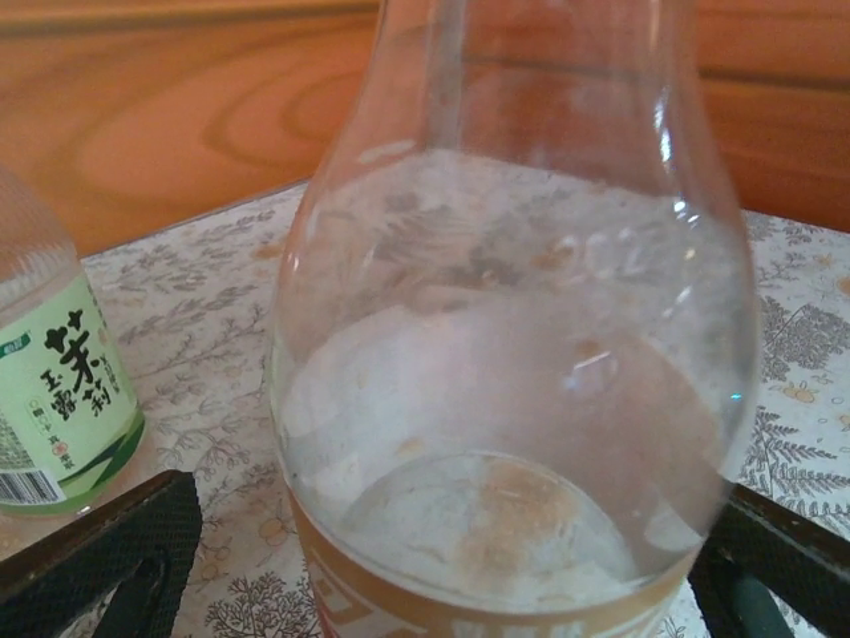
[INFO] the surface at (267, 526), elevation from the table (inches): 0.0
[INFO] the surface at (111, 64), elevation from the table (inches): 5.7
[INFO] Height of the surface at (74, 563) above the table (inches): 6.0
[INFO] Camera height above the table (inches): 8.4
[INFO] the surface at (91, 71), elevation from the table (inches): 5.6
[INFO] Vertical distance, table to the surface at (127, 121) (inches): 3.8
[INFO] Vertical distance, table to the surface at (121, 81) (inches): 5.1
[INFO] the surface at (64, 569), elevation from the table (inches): 6.0
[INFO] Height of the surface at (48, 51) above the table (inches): 6.3
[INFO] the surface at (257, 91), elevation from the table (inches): 4.0
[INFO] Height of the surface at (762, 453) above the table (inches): 0.0
